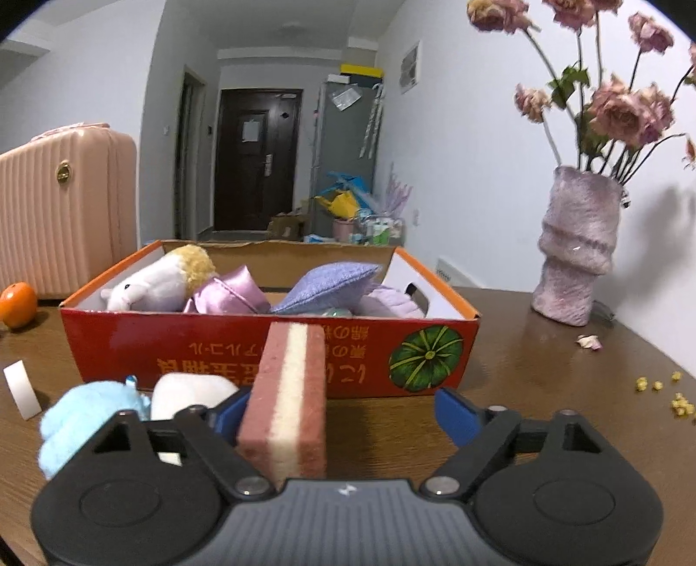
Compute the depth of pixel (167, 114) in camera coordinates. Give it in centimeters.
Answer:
222.6 cm
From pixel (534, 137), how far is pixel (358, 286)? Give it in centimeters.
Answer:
88.2 cm
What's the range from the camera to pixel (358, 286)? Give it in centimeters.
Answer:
24.3 cm
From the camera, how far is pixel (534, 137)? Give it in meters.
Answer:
0.733 m
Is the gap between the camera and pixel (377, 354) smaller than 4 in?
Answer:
no
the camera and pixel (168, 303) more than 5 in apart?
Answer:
yes
